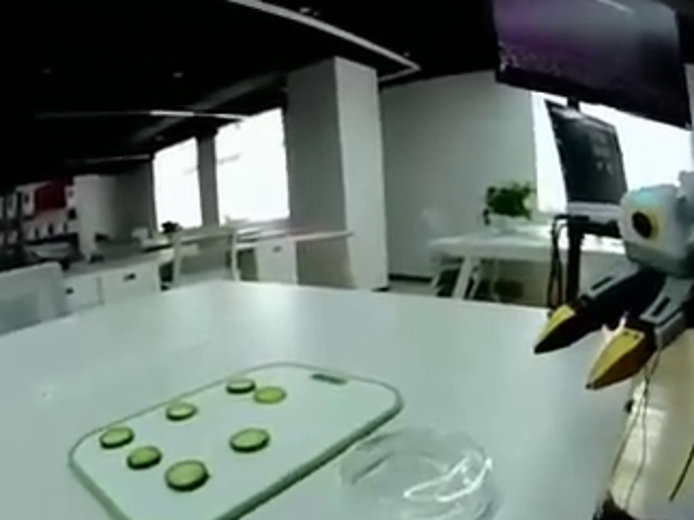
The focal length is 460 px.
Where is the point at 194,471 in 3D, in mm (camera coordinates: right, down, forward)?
(-112, 149, 290)

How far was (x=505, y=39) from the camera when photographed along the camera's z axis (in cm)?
79.3

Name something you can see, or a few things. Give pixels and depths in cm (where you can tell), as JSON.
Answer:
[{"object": "clear petri dish", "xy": [422, 478]}, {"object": "pale green cutting board", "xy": [342, 402], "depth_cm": 42.1}]

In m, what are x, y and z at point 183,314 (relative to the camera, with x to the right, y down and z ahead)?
(-0.341, 0.106, 0.906)

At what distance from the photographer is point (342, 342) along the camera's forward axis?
634 millimetres

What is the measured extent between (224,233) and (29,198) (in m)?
3.676

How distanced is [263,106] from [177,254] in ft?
11.416

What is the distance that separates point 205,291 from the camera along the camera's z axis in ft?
3.963

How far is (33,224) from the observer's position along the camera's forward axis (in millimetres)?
4738

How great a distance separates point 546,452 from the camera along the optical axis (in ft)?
1.019

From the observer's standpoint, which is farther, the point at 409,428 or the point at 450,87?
the point at 450,87

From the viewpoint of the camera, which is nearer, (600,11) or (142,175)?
(600,11)

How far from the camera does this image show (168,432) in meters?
0.367

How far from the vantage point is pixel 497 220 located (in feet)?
9.417

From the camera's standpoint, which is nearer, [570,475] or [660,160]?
[570,475]

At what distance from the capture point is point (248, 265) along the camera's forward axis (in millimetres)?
3262

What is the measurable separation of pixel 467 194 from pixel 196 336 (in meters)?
4.608

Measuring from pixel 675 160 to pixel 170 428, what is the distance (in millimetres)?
4730
